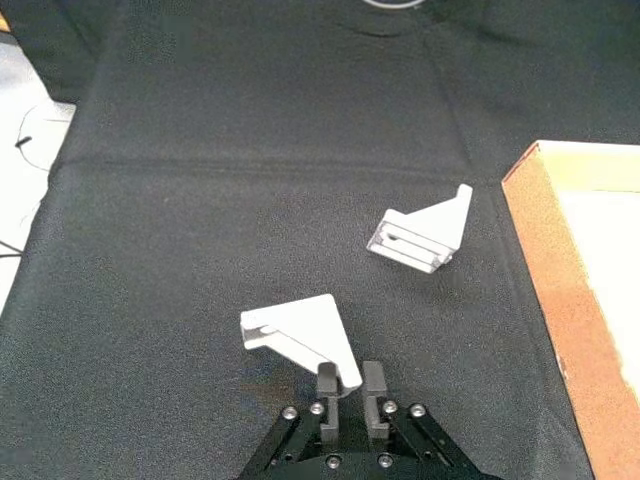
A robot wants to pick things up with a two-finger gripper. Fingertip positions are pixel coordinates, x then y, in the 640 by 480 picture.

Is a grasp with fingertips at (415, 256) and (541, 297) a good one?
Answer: No

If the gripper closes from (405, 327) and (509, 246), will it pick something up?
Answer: No

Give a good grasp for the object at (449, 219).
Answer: [[412, 303], [426, 176]]

